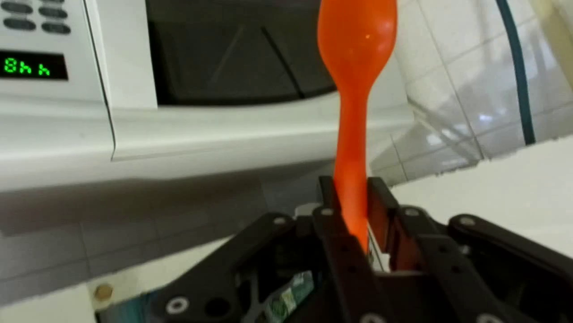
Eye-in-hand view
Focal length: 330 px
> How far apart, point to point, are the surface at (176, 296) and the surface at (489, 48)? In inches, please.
Close to 26.5in.
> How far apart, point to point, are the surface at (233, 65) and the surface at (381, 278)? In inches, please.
Close to 17.3in.
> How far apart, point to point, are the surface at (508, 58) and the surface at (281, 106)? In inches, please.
Close to 16.0in.
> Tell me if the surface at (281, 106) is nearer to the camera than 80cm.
yes
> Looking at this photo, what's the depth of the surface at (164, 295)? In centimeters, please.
Looks like 8.6cm.
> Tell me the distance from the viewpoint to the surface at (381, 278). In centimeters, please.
Depth: 9.5cm.
